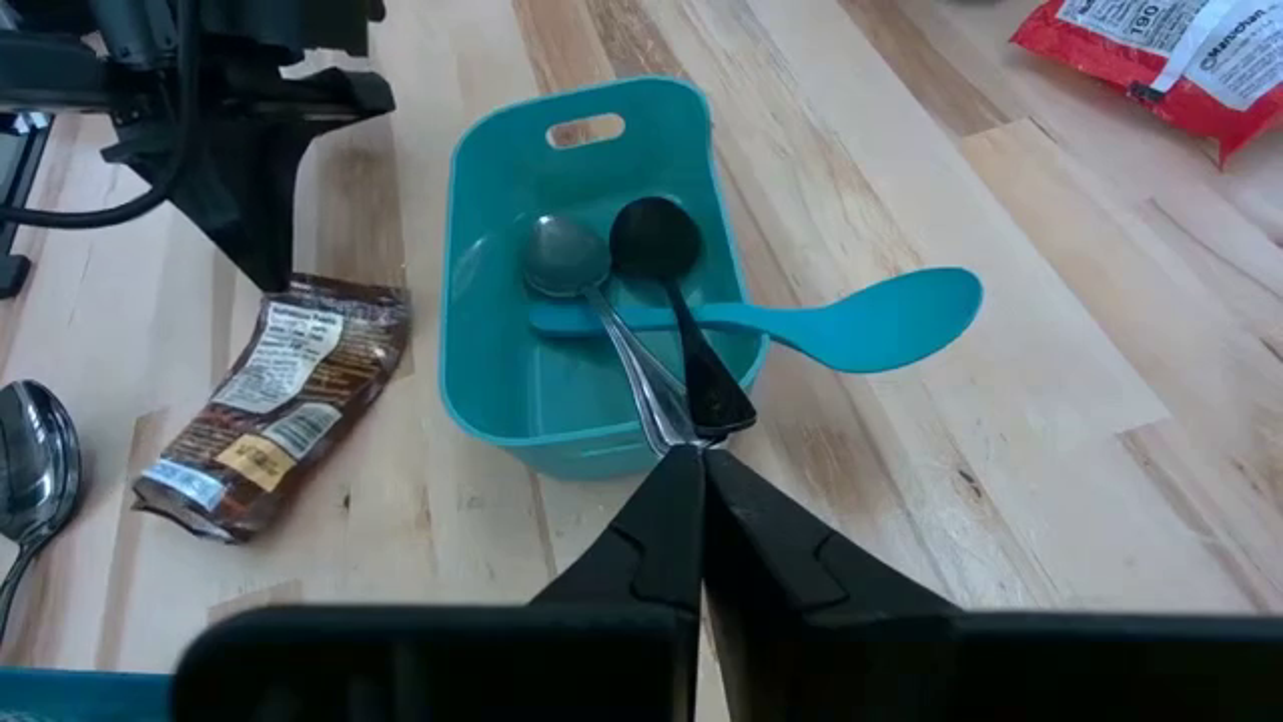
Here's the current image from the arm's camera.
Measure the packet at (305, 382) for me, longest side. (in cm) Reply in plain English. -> About 12.2 cm, I think.
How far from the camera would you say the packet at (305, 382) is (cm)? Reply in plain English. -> I'd estimate 27.7 cm.
